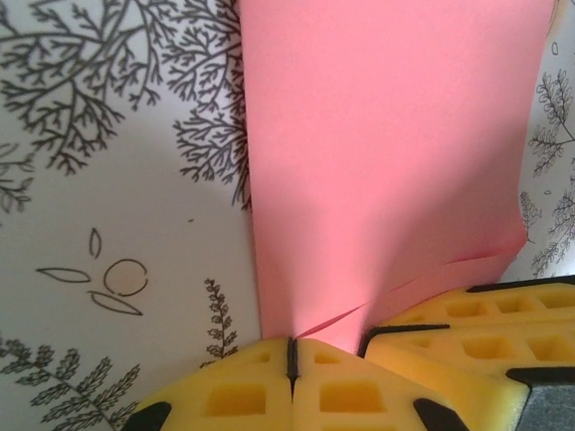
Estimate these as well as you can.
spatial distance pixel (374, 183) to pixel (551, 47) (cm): 7.7
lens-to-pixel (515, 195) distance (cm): 12.9
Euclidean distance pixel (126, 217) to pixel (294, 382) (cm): 4.1
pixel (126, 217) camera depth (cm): 6.5
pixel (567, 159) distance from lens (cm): 14.3
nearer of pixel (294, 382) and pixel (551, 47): pixel (294, 382)
